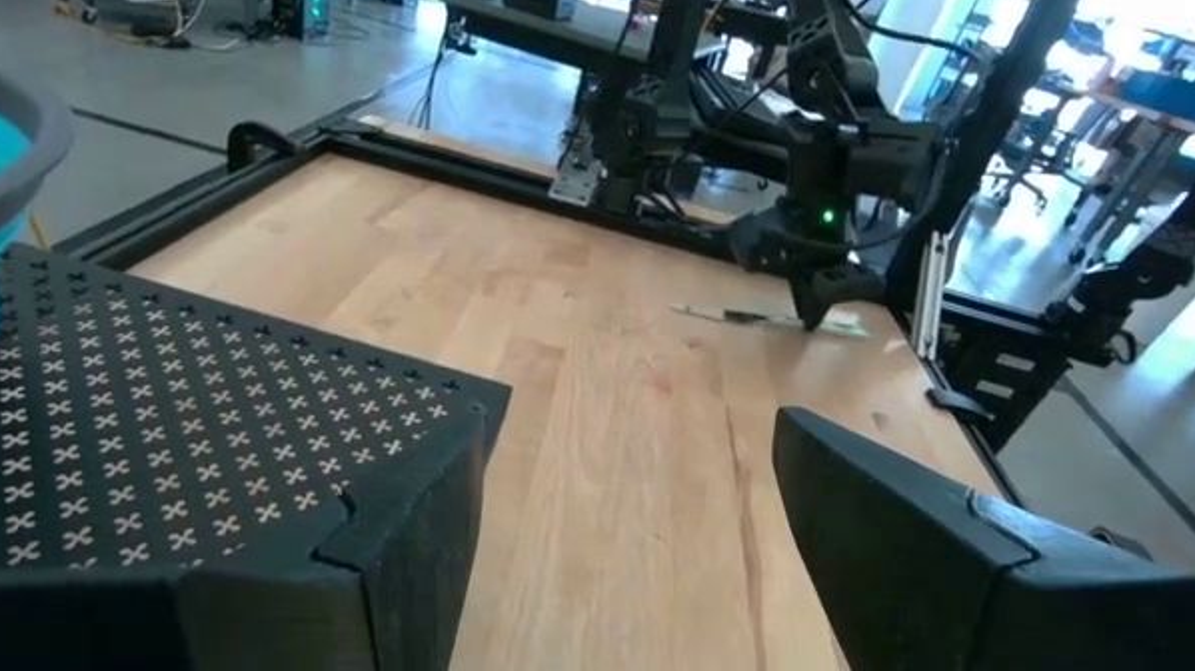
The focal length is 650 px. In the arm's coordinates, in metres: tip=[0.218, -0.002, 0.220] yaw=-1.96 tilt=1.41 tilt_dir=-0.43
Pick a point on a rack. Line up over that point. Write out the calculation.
Rack: at (164, 432)
Where the gripper would land: below the picture
Gap right in the picture: about -0.122 m
Gap up in the picture: about 0.078 m
Picture right, in the arm's axes = (cos(yaw), sin(yaw)) = (cos(-1.96), sin(-1.96)) = (-0.379, -0.925)
Picture up, in the arm's axes = (-sin(yaw), cos(yaw)) = (0.925, -0.379)
Move = gap right * picture right + gap up * picture up = -0.122 * (-0.379, -0.925) + 0.078 * (0.925, -0.379) = (0.118, 0.083) m
Goal = tip + move = (0.218, -0.002) + (0.118, 0.083) = (0.336, 0.081) m
Distance to move = sqrt(0.118^2 + 0.083^2) = 0.144 m
Lined up before the move (within 0.02 m)? 0.144 >= 0.02, so no
